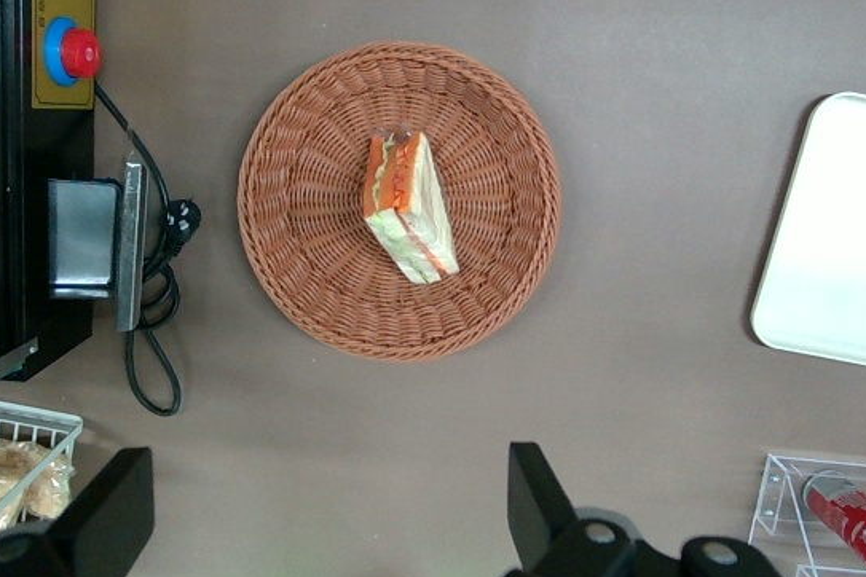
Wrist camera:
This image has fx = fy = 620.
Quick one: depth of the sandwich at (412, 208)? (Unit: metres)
0.484
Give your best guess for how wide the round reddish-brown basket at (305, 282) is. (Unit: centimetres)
29.3
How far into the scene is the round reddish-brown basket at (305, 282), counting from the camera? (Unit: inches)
23.6
